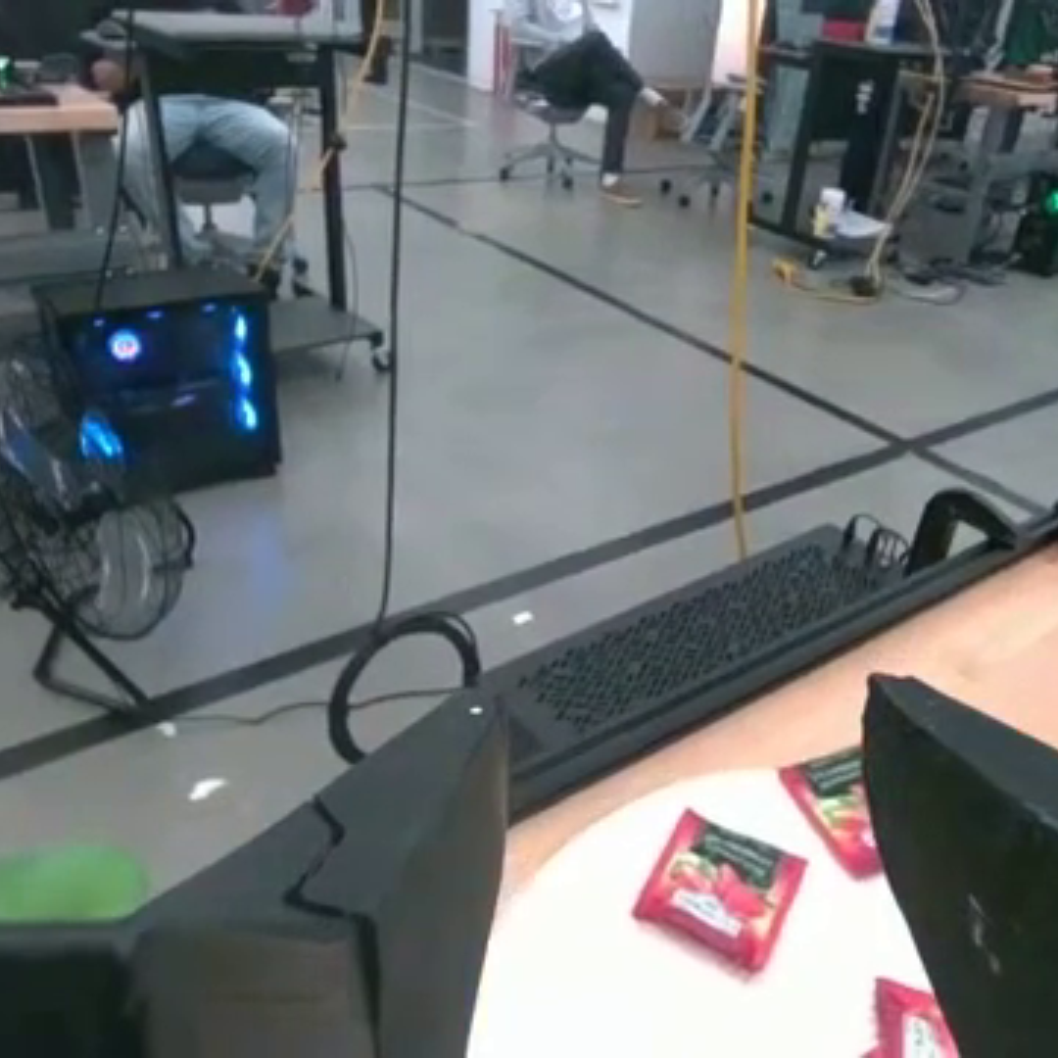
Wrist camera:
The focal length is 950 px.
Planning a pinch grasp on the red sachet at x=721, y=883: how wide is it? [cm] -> 6.2 centimetres
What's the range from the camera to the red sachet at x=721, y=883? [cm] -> 44.2 centimetres
